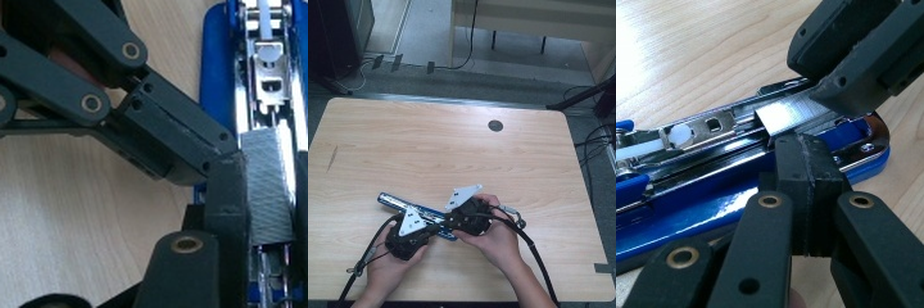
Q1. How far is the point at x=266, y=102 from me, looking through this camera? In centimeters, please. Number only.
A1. 11.8

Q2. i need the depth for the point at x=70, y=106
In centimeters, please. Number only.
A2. 10.5

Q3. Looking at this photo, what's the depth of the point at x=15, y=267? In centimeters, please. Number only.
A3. 15.4

